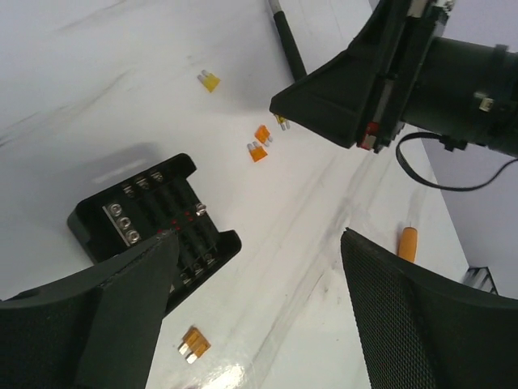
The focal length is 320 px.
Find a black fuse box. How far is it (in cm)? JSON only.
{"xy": [154, 202], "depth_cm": 21.7}
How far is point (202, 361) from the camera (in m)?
0.234
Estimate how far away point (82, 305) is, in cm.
7.3
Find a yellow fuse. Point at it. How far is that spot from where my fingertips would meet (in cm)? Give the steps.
Where the fingertips would meet: at (245, 234), depth ~ 15.0 cm
Yellow fuse: at (207, 79), depth ~ 30.9 cm
Forward = object depth - fingertip depth = 30.9 - 15.0 = 15.9 cm
Right of the fingertips ~ -4.4 cm
Down from the fingertips ~ -13.2 cm
Distance = sqrt(forward**2 + right**2 + down**2) = sqrt(15.9**2 + (-4.4)**2 + (-13.2)**2) = 21.1 cm
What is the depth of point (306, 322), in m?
0.307
